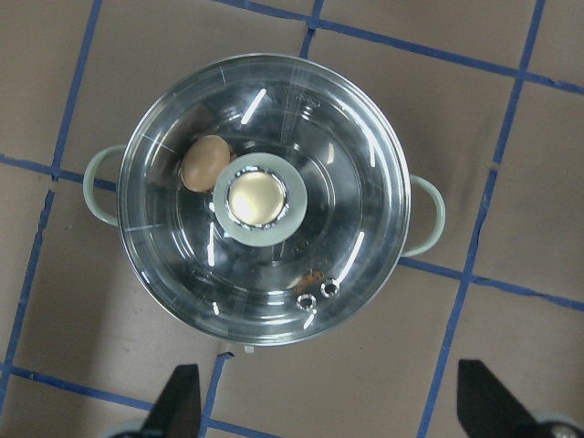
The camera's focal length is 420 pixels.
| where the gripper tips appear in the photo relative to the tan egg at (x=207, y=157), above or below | below |
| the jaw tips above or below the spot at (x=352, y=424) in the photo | above |
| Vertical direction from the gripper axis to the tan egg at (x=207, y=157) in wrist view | up |
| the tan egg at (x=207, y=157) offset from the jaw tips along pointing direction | 25.7 centimetres |
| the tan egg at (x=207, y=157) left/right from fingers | 9.6 centimetres left |
